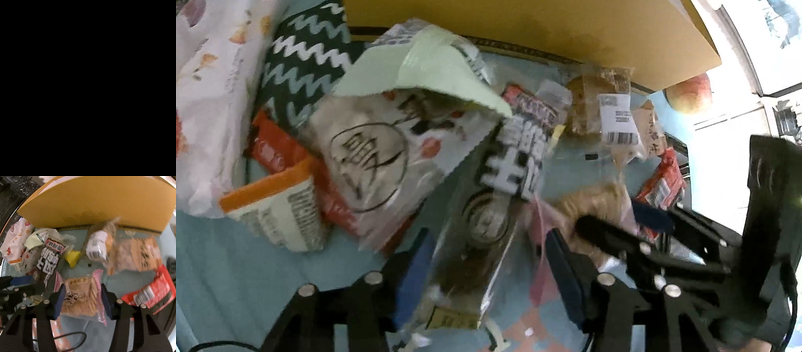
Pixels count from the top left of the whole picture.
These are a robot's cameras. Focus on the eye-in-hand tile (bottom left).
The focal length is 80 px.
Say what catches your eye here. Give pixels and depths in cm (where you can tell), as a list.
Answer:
- red packet (155, 292)
- barcode label (98, 249): 9.4 cm
- small yellow packet (73, 257): 14.3 cm
- pink-edged cracker packet (81, 295): 10.5 cm

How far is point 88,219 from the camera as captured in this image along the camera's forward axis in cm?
13.8

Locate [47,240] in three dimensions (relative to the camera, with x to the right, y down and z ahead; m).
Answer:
(-0.075, -0.045, 0.139)

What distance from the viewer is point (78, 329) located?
11.7cm

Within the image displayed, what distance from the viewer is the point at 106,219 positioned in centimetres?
12.5

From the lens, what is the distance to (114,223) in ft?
0.38

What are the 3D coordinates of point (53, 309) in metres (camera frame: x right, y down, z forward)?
(-0.031, 0.042, 0.064)

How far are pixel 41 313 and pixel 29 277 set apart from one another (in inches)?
4.98

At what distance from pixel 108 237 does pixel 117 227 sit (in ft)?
0.18

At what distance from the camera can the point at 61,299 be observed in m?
0.09

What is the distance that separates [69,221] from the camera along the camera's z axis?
0.487 ft

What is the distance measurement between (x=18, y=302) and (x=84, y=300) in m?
0.10

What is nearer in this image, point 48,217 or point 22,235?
point 48,217

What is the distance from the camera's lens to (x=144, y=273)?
0.11 metres

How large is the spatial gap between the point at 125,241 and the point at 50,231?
149 mm

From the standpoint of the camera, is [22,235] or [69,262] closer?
[69,262]

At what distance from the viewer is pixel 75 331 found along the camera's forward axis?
0.384ft

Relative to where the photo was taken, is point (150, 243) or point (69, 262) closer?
point (150, 243)
